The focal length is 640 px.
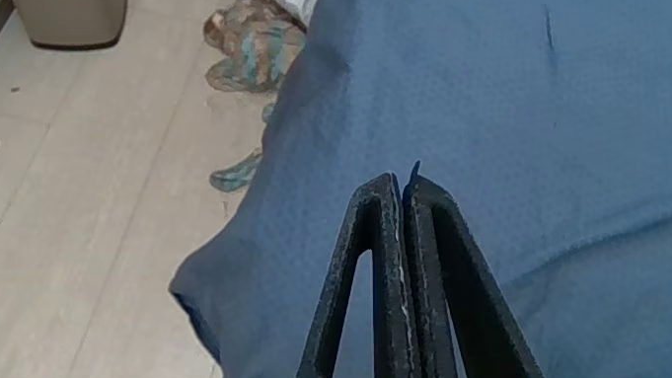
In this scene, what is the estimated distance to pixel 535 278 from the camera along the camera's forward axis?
416 mm

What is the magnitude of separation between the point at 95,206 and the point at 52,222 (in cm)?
8.2

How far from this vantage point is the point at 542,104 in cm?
48.0

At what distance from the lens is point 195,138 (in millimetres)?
1335

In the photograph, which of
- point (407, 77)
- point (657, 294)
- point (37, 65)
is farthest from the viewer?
point (37, 65)

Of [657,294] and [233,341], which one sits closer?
[657,294]

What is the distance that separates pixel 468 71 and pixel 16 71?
1.190 meters

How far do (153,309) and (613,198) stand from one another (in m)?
0.907

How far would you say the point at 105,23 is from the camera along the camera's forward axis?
1341 mm

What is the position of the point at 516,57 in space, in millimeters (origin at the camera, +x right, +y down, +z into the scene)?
(141, -102, 505)

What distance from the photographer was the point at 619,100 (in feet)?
1.590

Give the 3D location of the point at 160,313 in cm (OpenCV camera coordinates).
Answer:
(-31.4, 22.3, 115.0)

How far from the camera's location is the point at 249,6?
1414 millimetres

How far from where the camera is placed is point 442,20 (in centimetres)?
53.2

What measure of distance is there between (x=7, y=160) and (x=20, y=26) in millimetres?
338

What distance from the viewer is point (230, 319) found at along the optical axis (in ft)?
1.647

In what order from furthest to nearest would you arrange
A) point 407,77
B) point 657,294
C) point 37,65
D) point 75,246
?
1. point 37,65
2. point 75,246
3. point 407,77
4. point 657,294

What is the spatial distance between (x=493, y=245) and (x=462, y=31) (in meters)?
0.193

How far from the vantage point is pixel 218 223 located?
1.245 metres

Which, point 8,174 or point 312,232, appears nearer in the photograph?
point 312,232

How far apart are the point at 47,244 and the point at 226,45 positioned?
1.831 feet

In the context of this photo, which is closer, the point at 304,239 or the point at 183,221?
the point at 304,239

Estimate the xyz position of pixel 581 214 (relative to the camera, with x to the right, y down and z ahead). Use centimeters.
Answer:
(16.6, 1.7, 43.3)
